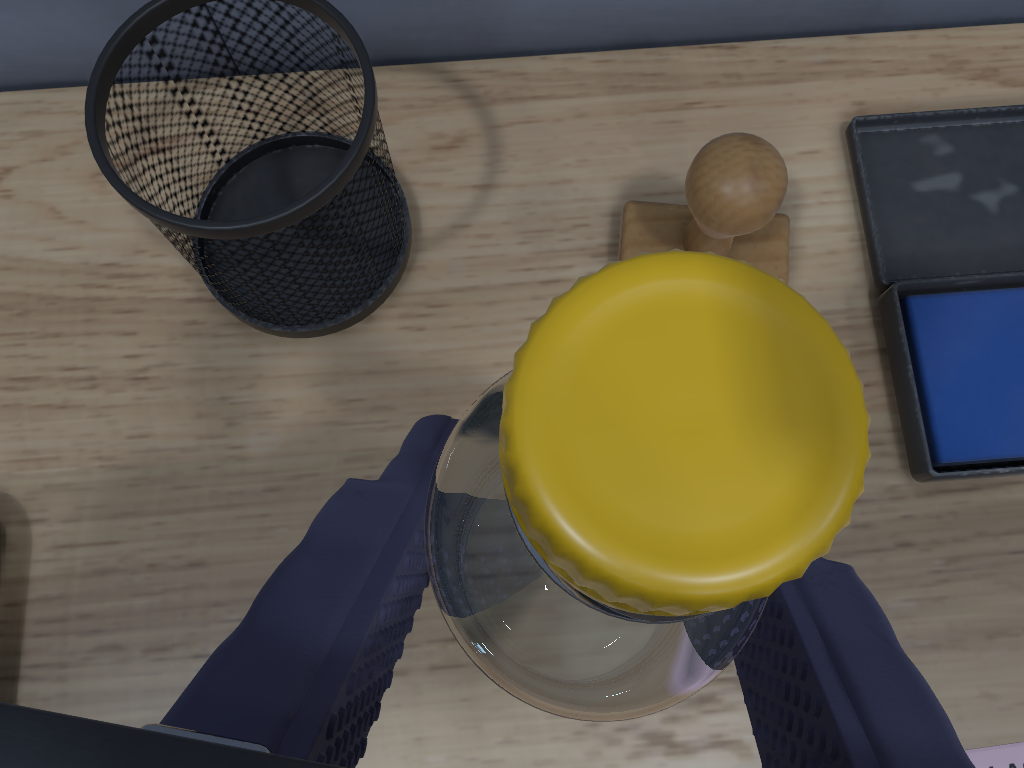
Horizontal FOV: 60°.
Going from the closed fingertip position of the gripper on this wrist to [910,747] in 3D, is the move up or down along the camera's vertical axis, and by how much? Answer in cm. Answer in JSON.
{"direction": "down", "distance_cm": 1.9}

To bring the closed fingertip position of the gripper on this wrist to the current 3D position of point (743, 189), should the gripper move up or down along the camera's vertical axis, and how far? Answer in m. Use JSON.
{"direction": "up", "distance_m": 0.083}

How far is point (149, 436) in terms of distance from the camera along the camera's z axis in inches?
12.87

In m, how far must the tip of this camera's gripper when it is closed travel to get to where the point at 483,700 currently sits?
0.131

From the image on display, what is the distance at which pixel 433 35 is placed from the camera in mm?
354

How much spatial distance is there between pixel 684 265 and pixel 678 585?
27 mm

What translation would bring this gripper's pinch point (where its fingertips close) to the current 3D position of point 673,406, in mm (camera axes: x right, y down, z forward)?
(-4, -23, -133)

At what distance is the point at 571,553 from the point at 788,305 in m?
0.028

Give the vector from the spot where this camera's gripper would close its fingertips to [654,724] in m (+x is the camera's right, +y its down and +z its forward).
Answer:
(0.031, 0.090, 0.095)

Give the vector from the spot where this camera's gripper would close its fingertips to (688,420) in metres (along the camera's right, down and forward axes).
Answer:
(-0.003, -0.021, -0.133)

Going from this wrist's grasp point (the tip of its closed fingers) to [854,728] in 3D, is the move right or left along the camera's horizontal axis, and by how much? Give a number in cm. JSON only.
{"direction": "right", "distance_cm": 2.5}

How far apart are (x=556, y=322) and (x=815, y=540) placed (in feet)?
0.089

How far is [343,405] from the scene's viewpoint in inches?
12.98

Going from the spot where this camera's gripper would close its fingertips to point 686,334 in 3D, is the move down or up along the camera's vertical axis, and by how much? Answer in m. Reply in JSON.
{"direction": "up", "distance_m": 0.029}

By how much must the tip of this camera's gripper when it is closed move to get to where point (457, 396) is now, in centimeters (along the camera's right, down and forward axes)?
(-3.8, -2.0, 12.4)

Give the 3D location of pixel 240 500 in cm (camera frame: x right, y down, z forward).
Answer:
(-9.8, 4.2, 32.1)

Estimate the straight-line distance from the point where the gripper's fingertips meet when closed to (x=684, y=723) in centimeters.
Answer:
13.7

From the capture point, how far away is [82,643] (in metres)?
0.308

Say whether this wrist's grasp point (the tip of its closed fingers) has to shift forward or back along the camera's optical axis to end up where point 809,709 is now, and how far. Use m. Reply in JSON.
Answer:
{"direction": "back", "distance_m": 0.085}

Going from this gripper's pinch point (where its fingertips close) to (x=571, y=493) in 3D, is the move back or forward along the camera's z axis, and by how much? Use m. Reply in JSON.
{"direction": "back", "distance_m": 0.135}
